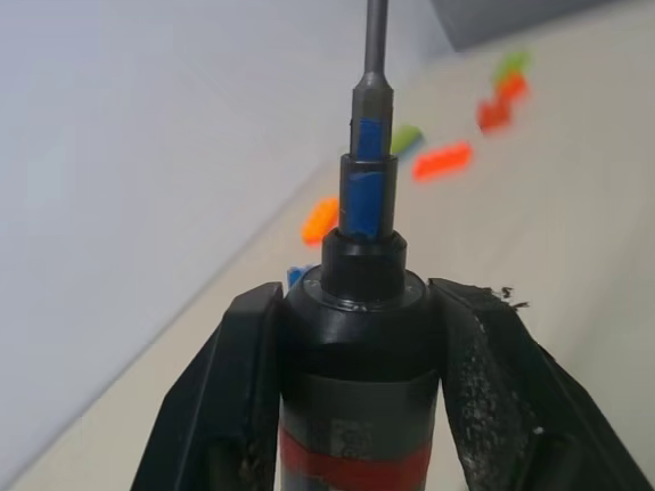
- Compute the depth of the electric screwdriver @ (355, 417) in camera coordinates. Tell me briefly.
- The depth at the electric screwdriver @ (355, 417) is 0.083 metres.
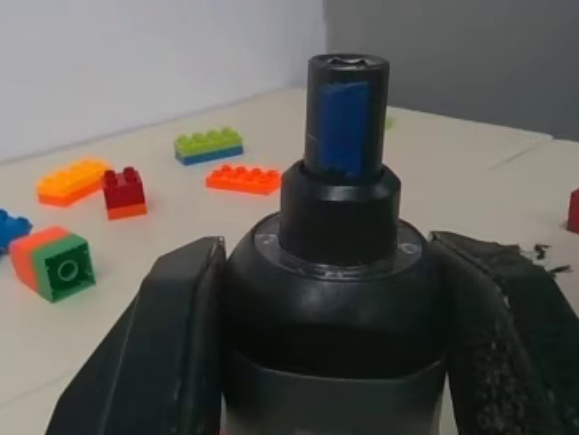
- Compute the depth of the electric screwdriver @ (332, 342) in camera coordinates. Tell me briefly.
- The depth at the electric screwdriver @ (332, 342) is 0.081 metres.
